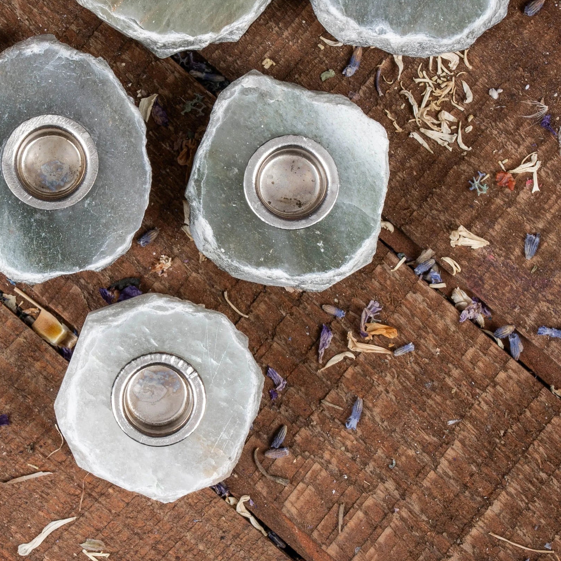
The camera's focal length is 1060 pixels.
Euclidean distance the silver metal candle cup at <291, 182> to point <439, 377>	90 millimetres
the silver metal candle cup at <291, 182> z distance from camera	339 millimetres
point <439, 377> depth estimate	366 millimetres
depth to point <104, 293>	361 millimetres
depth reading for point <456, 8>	338 millimetres
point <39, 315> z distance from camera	362 millimetres
